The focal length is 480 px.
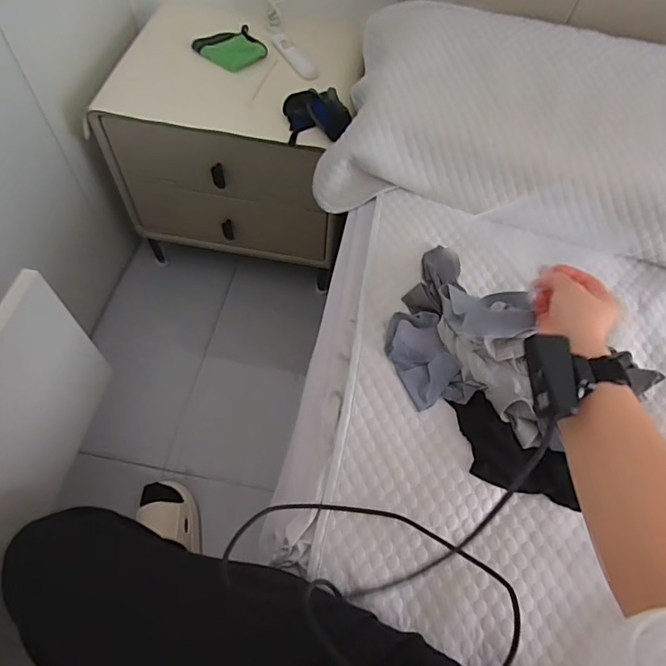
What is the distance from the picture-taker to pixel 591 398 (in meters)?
0.391

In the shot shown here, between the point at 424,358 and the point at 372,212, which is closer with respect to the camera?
the point at 424,358

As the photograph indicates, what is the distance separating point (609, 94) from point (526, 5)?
10.67 inches

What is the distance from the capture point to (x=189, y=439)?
48.31 inches

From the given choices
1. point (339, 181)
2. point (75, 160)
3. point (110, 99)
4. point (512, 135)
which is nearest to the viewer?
point (512, 135)

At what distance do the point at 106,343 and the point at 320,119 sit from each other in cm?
80.5

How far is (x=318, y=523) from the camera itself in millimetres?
522

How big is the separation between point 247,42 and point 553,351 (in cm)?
91.0

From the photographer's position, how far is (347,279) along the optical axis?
683mm

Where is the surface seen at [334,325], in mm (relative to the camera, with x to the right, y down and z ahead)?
(2, -10, 646)

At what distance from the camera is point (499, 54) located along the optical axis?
2.539 ft

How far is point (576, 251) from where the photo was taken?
0.726 metres

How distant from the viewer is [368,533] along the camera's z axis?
0.515m

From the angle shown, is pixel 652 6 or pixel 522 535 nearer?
pixel 522 535

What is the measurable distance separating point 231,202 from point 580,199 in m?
0.667

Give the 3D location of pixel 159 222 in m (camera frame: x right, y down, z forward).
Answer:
(-0.402, -0.255, 1.106)

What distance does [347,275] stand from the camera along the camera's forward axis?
2.253ft

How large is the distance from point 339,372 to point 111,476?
23.87 inches

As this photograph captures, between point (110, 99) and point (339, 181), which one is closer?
point (339, 181)

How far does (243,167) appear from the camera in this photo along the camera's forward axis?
3.052 ft

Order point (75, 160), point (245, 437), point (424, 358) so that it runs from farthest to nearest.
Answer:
1. point (245, 437)
2. point (75, 160)
3. point (424, 358)

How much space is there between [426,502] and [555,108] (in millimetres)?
602

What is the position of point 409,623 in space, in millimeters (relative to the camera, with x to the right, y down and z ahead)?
(78, 296, 486)
